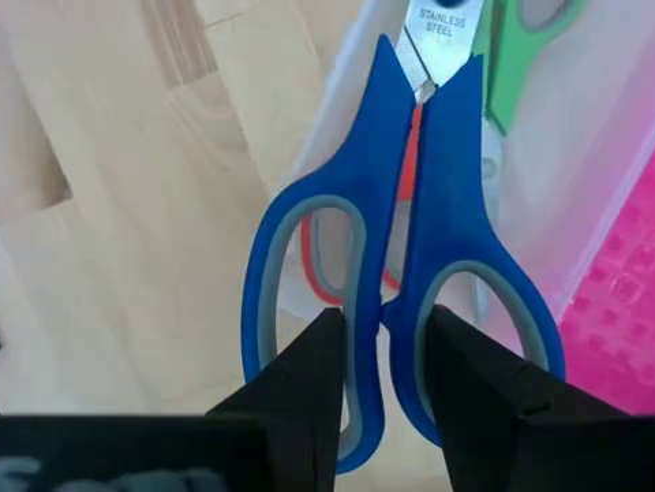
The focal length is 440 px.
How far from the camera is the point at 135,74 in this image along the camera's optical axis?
0.708 ft

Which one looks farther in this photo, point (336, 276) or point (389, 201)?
point (336, 276)

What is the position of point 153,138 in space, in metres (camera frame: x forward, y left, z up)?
(0.221, 0.086, 0.053)

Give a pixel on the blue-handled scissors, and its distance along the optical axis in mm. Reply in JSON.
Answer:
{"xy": [429, 243], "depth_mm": 92}

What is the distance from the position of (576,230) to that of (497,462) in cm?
16.9

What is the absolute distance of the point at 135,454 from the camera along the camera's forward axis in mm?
36

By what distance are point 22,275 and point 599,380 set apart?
310 mm

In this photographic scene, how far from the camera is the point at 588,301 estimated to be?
0.733 feet

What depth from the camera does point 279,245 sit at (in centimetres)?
9.6

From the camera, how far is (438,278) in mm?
93

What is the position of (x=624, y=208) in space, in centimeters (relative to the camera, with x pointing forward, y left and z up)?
(21.4, -14.7, 1.9)

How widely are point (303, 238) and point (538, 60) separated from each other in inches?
5.48

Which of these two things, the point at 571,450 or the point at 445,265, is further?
the point at 445,265

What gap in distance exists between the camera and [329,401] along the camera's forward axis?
71 mm

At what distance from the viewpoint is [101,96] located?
0.218 metres

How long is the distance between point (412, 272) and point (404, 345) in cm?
1.5

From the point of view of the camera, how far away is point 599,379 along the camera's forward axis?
228mm

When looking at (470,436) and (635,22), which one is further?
(635,22)
